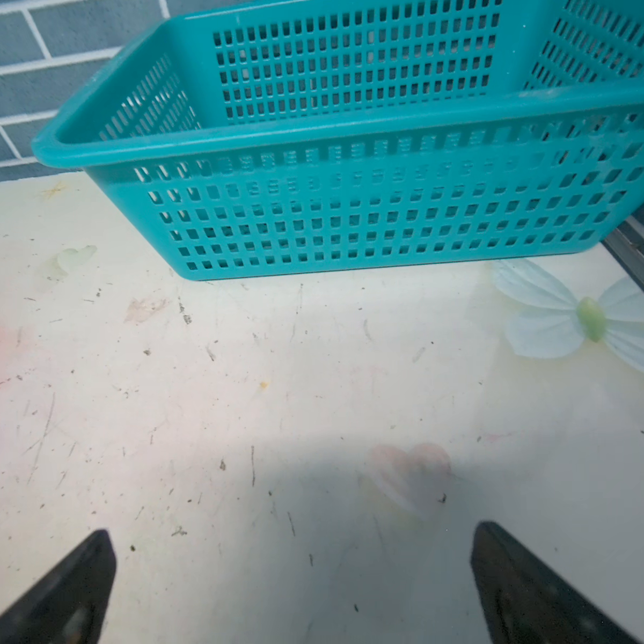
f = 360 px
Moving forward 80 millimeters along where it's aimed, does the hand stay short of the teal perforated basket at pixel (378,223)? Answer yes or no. Yes.
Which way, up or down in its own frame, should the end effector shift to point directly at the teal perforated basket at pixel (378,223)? Up.
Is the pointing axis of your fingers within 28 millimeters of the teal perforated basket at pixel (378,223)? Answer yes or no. No.
